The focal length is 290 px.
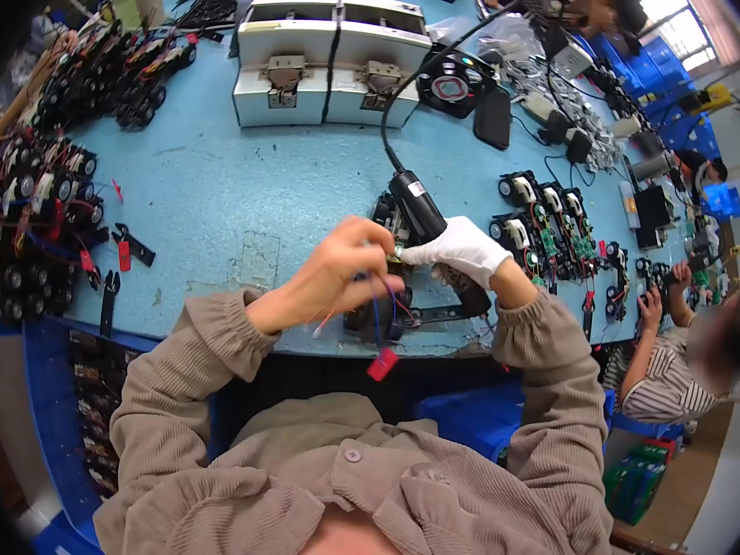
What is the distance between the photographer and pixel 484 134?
17.53 inches

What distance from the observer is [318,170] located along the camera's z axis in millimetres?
372

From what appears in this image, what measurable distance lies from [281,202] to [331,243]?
139 millimetres

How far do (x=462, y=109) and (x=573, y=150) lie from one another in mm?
336

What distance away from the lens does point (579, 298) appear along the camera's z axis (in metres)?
0.47

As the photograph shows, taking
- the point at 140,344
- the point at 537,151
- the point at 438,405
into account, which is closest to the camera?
the point at 140,344

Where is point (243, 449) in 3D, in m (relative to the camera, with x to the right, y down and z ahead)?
(-0.128, 0.170, 0.225)

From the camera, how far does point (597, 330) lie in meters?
0.49

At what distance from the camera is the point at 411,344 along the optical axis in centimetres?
37.5

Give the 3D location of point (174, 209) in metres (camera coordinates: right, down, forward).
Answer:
(-0.265, -0.092, 0.311)

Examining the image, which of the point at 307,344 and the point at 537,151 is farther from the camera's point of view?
the point at 537,151

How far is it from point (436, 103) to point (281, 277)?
1.282 feet

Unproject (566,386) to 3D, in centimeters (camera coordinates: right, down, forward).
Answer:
(21.4, 12.0, 24.1)

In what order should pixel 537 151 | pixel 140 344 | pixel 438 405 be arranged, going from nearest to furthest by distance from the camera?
pixel 140 344 → pixel 537 151 → pixel 438 405

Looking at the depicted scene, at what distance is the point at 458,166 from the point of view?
430 millimetres

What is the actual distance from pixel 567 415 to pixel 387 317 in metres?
0.24

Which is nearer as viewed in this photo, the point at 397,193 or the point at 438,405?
the point at 397,193

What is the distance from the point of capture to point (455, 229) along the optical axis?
12.40 inches

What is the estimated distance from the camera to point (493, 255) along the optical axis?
0.918 ft

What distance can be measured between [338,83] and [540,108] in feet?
1.54

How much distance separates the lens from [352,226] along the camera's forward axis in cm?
27.0

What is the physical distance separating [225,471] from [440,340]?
314 millimetres
